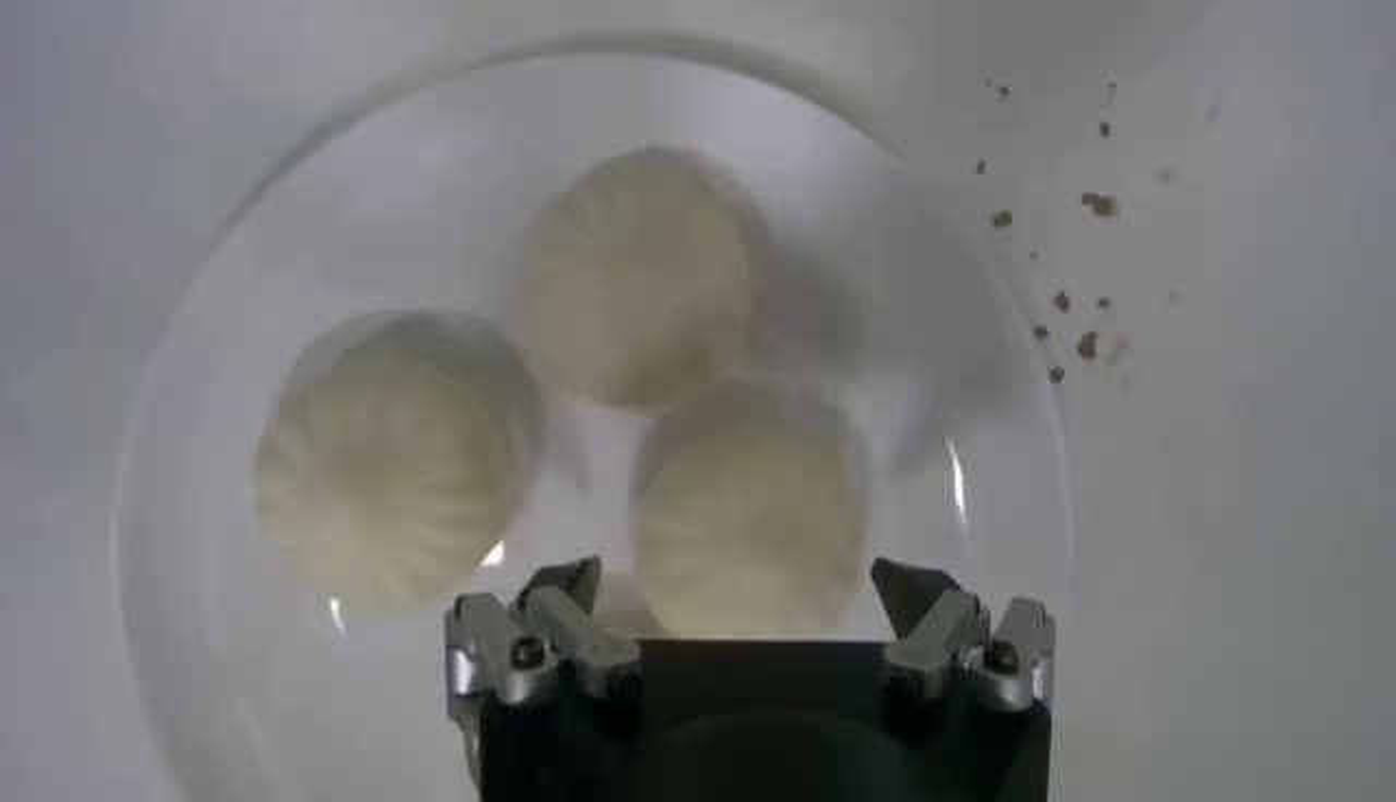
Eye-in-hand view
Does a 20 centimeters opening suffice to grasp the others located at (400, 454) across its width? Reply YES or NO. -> YES
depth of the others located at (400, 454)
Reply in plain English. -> Looking through the camera, the others located at (400, 454) is about 22.2 centimeters away.
